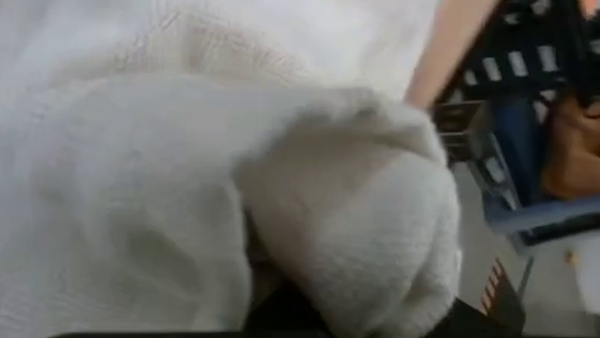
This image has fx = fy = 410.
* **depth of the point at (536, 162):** 980 mm
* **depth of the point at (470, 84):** 769 mm
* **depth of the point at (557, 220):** 991 mm
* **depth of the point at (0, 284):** 153 mm
